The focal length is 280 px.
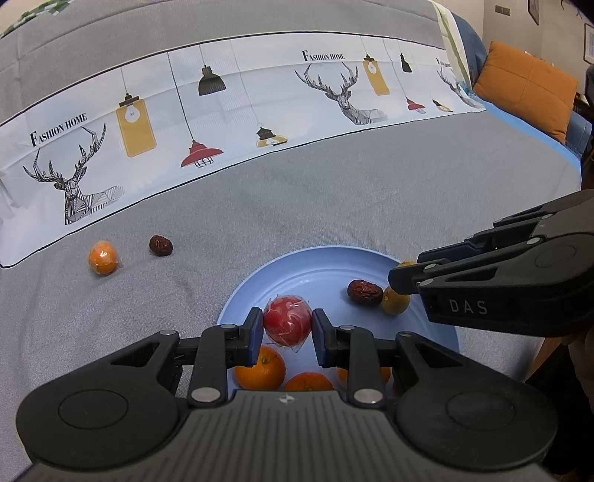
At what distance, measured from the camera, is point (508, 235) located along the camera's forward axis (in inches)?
5.30

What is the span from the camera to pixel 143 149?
445 mm

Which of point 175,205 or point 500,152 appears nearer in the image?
point 175,205

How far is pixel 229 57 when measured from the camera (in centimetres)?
47.5

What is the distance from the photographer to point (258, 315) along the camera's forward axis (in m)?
0.136

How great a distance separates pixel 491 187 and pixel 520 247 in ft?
1.369

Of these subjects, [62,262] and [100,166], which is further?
[100,166]

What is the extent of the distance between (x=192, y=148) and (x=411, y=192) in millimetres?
390

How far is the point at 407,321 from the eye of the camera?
231mm

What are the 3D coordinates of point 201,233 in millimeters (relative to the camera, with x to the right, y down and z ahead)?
(-110, -17, 337)

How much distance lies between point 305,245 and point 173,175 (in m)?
0.284

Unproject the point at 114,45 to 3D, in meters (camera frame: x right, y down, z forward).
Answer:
(-0.341, -0.396, 0.349)

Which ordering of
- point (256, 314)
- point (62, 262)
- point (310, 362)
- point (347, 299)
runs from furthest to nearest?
point (62, 262)
point (347, 299)
point (310, 362)
point (256, 314)

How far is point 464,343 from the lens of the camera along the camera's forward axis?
0.211 meters

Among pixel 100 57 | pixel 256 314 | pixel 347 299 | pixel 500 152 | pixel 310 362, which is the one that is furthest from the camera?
pixel 500 152

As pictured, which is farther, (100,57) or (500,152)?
(500,152)

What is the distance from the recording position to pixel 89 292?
0.871ft

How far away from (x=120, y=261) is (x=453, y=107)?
40.43 inches

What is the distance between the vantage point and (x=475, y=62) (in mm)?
906

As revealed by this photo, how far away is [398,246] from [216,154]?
35.8 cm

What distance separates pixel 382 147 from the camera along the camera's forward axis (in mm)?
495

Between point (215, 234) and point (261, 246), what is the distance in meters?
0.064

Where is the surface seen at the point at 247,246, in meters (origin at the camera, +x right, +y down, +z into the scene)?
(-0.048, -0.001, 0.316)
